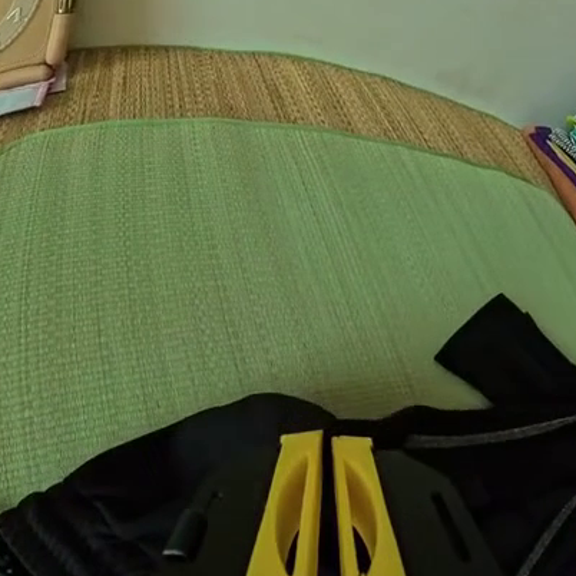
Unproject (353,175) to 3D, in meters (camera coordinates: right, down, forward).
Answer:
(0.097, -0.181, 0.649)

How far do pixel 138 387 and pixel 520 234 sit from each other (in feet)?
2.387

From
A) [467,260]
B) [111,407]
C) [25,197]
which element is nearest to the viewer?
[111,407]

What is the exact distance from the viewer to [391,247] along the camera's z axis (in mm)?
573

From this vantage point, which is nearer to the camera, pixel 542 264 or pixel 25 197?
pixel 25 197

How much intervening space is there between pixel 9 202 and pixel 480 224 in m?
0.715

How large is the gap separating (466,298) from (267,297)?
29.7cm

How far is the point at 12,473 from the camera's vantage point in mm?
279

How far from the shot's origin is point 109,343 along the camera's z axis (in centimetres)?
37.8

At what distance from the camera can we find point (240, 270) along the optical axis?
1.551 feet

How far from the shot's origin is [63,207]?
0.470 metres

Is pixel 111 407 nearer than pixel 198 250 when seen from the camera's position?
Yes

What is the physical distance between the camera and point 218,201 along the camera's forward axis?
53.2 cm

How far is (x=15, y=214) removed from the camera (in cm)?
44.9

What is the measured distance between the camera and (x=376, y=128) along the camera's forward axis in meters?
0.769

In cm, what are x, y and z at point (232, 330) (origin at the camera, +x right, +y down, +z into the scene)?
(-5.7, 4.2, 42.2)

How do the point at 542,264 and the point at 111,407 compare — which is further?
the point at 542,264

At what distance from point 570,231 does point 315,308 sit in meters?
0.760

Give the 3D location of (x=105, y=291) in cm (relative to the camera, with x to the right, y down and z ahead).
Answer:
(-18.9, -0.7, 41.3)

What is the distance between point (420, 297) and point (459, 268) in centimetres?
11.3

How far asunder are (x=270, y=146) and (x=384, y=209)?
0.195 meters

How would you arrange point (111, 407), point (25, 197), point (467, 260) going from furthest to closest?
point (467, 260) > point (25, 197) > point (111, 407)

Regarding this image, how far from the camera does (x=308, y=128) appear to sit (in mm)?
694
